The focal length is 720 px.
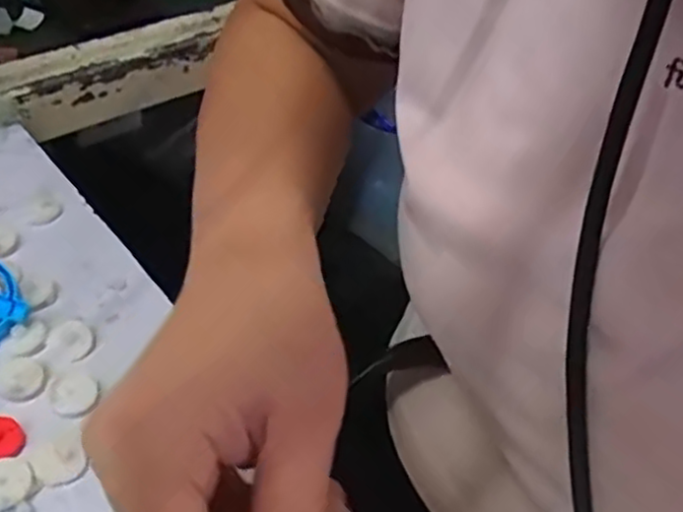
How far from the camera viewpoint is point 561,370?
23.5 centimetres

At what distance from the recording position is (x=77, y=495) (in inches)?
11.88

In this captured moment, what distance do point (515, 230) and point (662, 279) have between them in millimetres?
46

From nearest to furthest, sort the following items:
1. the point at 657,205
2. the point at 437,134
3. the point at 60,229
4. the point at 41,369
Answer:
the point at 657,205, the point at 437,134, the point at 41,369, the point at 60,229

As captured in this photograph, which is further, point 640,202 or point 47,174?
point 47,174

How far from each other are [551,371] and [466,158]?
0.260ft

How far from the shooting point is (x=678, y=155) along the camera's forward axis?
0.212 m

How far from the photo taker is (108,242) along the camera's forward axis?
0.419 metres

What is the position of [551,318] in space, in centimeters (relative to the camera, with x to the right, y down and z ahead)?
(6.6, 2.0, 23.2)

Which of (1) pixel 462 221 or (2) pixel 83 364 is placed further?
(2) pixel 83 364

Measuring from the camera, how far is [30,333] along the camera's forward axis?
1.171 ft

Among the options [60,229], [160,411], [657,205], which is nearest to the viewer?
[160,411]

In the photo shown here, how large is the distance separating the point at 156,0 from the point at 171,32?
172 millimetres

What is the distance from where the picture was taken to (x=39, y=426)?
32.1 cm

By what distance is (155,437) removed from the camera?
0.175 meters

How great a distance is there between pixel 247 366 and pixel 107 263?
0.238m

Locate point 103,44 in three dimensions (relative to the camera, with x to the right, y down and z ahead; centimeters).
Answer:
(-18.8, -16.7, 56.6)

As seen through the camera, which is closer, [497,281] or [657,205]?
[657,205]

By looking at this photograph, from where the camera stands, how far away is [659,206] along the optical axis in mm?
216

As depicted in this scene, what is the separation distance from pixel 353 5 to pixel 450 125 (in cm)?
10.3

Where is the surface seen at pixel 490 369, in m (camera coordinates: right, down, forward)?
(0.053, 0.041, 0.263)

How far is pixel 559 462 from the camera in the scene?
0.248 metres

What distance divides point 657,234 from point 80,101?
0.454 metres
